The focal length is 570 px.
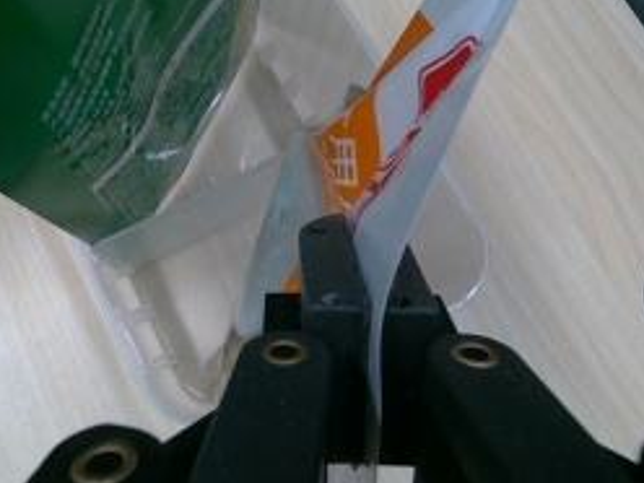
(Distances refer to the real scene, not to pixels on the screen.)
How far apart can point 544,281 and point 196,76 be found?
0.716 ft

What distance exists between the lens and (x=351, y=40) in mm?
236

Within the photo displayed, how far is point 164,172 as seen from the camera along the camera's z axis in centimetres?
22.9

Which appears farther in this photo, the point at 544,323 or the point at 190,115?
the point at 544,323

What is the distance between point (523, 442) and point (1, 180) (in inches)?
4.52

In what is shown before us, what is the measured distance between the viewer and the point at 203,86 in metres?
0.218

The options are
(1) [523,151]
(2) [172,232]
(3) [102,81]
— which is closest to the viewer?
(3) [102,81]

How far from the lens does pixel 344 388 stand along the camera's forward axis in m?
0.078

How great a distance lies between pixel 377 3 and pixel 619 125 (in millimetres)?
164

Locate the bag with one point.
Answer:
(414,128)

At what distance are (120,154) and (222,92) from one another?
92mm

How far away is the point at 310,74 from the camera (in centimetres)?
29.6

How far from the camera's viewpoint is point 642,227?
33.3 cm

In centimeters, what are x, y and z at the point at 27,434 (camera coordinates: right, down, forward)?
(-13.9, 9.1, 26.2)

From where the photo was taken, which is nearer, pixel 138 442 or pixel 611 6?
pixel 138 442

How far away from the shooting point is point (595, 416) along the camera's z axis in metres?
0.303

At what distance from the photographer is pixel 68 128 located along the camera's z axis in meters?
0.131

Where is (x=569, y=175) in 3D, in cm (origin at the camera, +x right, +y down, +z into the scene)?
(14.3, -3.9, 33.5)
